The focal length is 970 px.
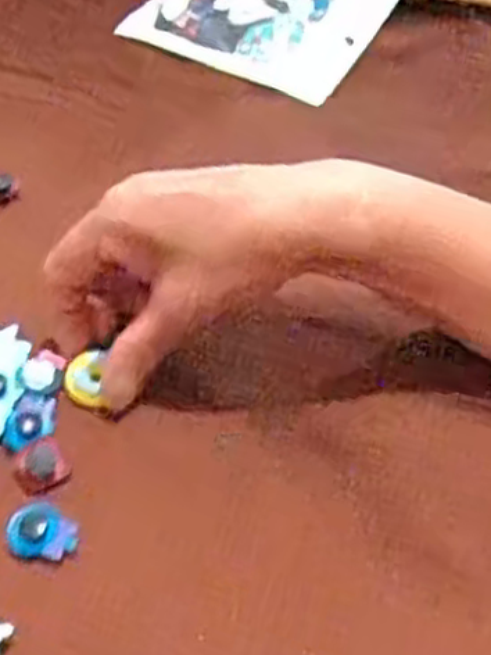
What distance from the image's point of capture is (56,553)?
1.176 ft

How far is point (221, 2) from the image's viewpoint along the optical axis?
0.566 metres

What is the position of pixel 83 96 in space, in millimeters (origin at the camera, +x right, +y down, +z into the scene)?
(-95, -135, 554)

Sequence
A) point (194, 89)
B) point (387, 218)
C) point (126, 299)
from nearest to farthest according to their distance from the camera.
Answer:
point (387, 218) < point (126, 299) < point (194, 89)

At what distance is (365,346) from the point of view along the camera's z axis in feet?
1.309

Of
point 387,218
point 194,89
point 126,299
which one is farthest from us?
point 194,89

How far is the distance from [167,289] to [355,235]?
7.5 cm

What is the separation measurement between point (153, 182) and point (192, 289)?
45mm

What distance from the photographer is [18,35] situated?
1.914 ft

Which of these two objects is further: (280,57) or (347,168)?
(280,57)

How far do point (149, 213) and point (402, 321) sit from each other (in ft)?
0.365

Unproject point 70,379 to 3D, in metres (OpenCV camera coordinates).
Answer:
(-0.071, 0.020, 0.404)

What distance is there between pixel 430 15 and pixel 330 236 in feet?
0.933

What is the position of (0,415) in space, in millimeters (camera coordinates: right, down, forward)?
(-97, 34, 396)

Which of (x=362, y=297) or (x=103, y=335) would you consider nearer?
(x=362, y=297)

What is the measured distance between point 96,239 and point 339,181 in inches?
3.82

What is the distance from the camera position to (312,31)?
57.0 centimetres

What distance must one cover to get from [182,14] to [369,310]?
0.272 metres

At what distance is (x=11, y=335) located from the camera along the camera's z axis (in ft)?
1.382

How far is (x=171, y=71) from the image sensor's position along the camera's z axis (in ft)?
1.842

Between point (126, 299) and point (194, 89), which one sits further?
point (194, 89)

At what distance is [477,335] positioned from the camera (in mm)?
391

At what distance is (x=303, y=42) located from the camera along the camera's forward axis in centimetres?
56.3
